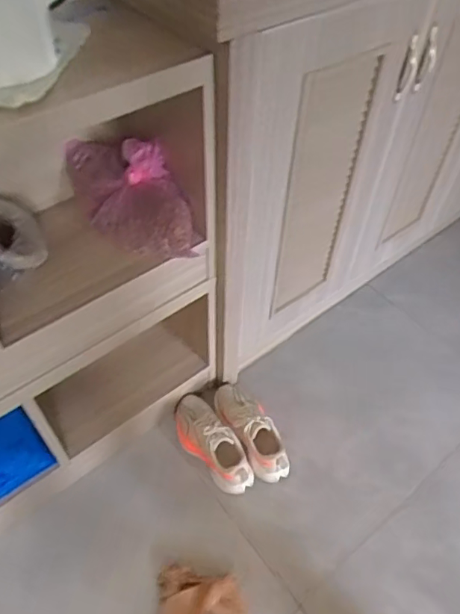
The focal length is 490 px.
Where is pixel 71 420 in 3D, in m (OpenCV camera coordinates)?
(-0.361, 0.259, 1.110)

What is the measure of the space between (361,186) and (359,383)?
1.724ft

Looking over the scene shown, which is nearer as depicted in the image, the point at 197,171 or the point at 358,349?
the point at 197,171

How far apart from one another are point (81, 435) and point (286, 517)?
19.83 inches

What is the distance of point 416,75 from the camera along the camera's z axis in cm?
96.4

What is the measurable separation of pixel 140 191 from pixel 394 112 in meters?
0.570

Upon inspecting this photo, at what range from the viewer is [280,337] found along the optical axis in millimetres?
1360

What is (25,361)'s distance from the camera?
0.782 metres

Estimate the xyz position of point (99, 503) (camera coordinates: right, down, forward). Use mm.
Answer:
(-286, 432, 1071)

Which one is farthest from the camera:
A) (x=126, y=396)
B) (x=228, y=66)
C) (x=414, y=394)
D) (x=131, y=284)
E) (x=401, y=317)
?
(x=401, y=317)

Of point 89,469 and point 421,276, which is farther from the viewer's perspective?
point 421,276

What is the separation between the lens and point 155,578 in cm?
103.2

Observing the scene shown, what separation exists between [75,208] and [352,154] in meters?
0.566

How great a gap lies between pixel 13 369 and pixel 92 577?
53.5 centimetres

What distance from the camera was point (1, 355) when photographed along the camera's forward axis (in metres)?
0.735

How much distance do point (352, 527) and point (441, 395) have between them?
45.5 centimetres

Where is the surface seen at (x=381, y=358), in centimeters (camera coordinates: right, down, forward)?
(43.5, 14.7, 140.2)

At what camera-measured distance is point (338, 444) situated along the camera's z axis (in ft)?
4.043

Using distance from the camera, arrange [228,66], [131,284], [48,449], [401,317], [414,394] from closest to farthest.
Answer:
[228,66]
[131,284]
[48,449]
[414,394]
[401,317]

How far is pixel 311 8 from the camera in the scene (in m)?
0.664

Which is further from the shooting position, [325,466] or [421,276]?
[421,276]

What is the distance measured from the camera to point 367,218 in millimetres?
1335

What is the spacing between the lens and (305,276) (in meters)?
1.222
